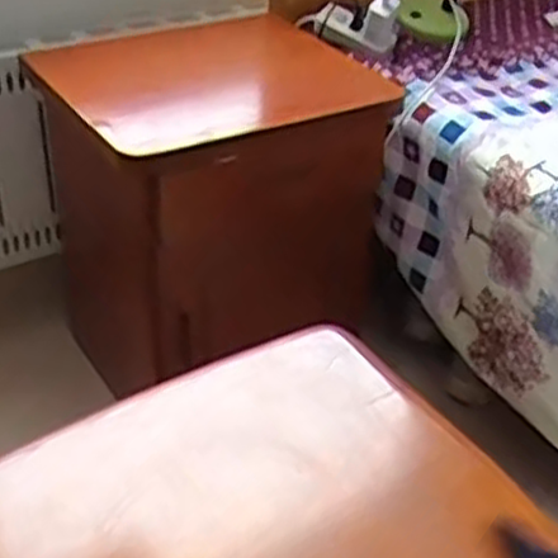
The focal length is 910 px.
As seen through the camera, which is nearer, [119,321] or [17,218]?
[119,321]

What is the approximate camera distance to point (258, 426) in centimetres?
73.0

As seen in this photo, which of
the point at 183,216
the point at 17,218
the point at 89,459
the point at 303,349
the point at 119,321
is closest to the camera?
the point at 89,459

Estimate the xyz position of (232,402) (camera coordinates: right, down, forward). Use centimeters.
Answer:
(-3.8, 10.1, 75.2)

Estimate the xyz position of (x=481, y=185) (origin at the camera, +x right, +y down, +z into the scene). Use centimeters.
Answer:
(25.8, -11.9, 114.1)

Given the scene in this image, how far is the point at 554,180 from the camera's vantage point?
3.529 feet

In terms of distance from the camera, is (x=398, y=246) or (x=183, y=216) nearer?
(x=183, y=216)

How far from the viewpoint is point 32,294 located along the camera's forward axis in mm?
1562

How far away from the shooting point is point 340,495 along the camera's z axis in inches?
26.33

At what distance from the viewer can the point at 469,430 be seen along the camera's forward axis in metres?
1.350

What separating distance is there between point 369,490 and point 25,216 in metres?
0.871

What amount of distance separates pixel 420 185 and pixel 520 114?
0.165 metres

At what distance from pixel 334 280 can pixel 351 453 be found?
0.583 metres

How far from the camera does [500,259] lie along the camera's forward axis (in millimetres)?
1153

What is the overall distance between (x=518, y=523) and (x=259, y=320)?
0.626m

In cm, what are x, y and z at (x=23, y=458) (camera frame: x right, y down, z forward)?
(-18.8, 13.2, 68.6)

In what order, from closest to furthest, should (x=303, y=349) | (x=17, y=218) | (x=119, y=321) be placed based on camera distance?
1. (x=303, y=349)
2. (x=119, y=321)
3. (x=17, y=218)

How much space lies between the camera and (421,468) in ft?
2.236

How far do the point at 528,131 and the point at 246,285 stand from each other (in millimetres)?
419

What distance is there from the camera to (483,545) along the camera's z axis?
62.3cm

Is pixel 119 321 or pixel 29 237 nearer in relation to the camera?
pixel 119 321

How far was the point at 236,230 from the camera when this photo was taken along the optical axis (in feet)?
3.706

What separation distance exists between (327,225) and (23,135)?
1.507 feet
